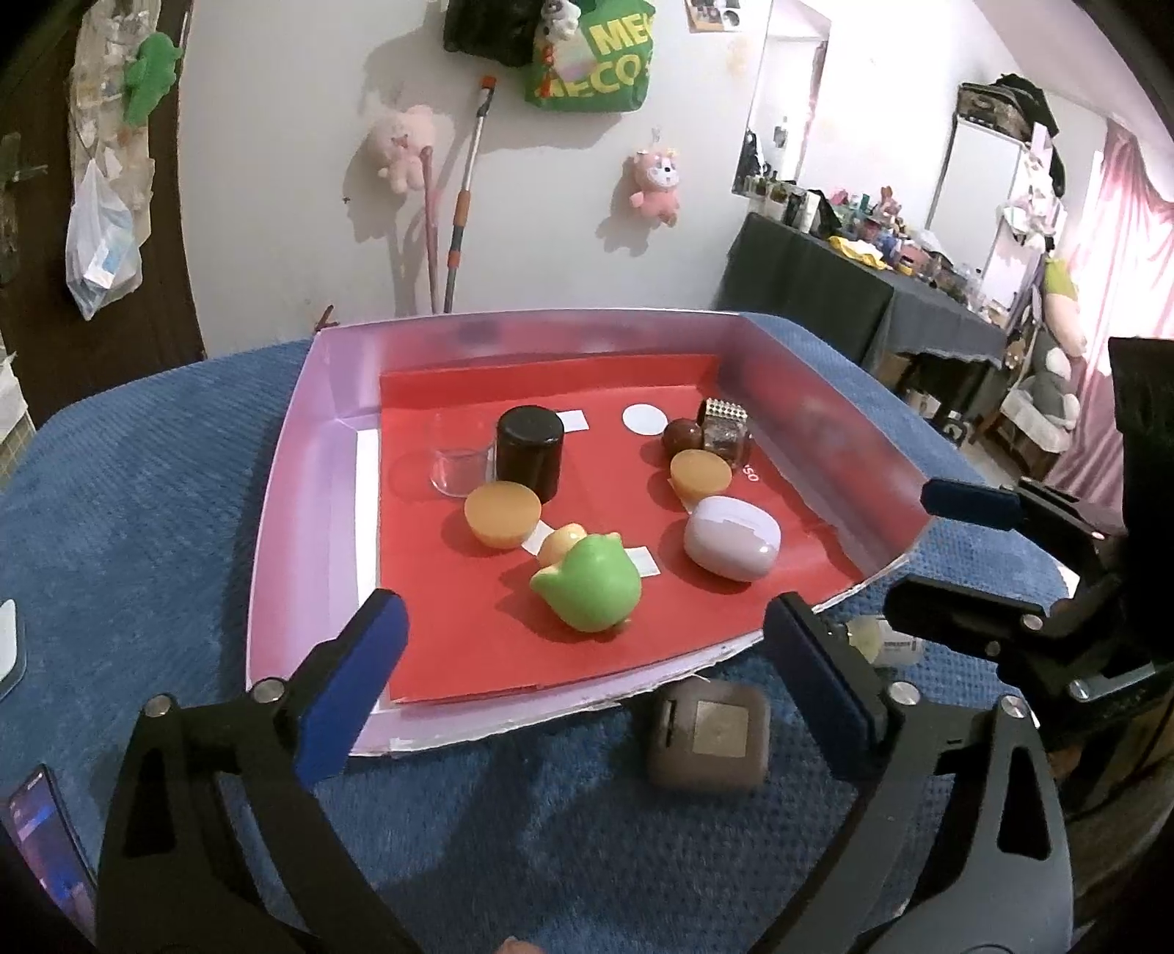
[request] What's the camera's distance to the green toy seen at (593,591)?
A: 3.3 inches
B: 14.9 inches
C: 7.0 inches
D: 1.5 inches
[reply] C: 7.0 inches
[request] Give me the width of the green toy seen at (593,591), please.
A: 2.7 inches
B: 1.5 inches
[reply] B: 1.5 inches
